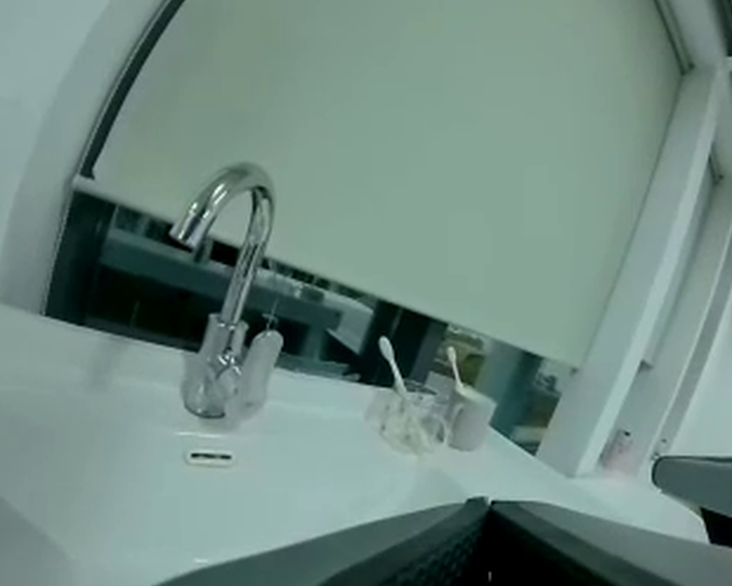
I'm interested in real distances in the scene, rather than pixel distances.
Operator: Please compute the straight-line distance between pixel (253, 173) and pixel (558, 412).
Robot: About 145.8 cm.
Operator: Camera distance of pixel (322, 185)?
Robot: Maybe 66.5 cm.
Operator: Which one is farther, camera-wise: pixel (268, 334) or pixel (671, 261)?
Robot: Pixel (671, 261) is farther.
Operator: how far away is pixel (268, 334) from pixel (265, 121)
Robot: ~42.2 cm
